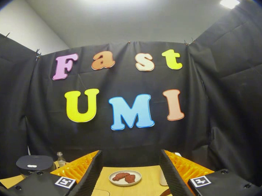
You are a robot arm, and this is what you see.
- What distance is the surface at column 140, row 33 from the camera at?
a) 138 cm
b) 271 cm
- b) 271 cm
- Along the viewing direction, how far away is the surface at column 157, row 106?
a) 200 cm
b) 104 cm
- b) 104 cm
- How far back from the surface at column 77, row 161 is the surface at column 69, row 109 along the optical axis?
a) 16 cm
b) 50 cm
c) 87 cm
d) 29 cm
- c) 87 cm
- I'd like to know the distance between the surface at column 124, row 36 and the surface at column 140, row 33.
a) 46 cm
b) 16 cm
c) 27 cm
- a) 46 cm
